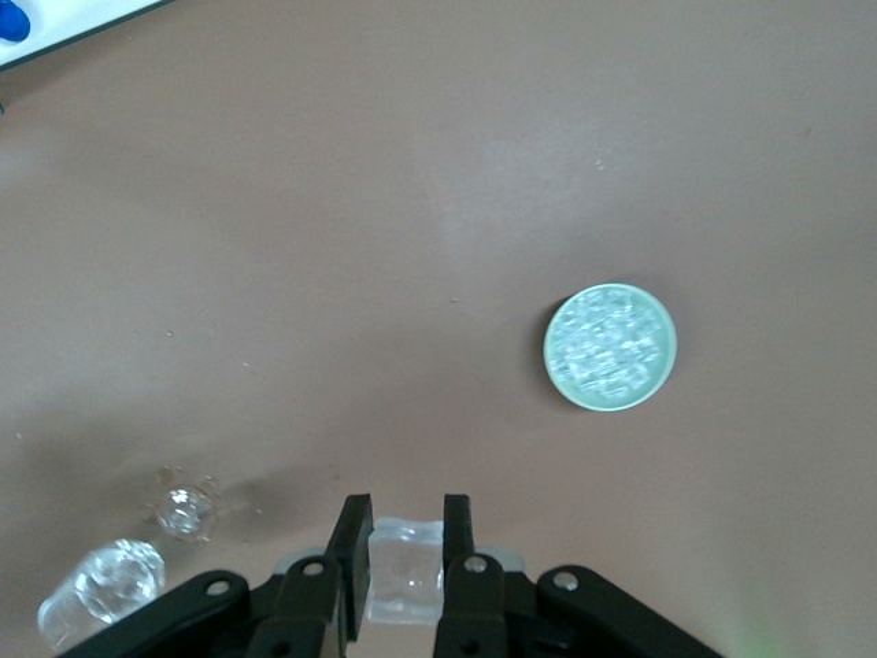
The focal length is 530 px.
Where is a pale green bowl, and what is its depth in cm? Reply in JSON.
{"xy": [585, 394], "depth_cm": 57.0}
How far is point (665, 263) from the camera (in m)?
0.59
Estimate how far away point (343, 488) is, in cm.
63.0
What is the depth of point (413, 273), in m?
0.59
